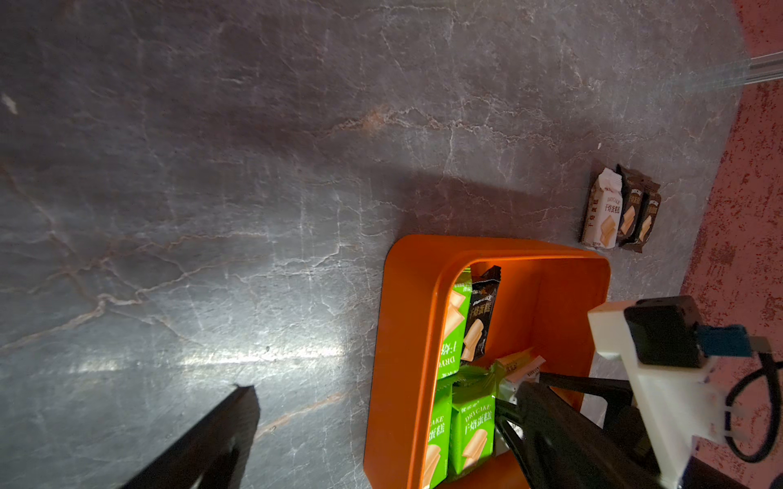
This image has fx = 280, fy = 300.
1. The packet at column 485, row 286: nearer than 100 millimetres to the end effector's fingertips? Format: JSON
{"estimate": false}
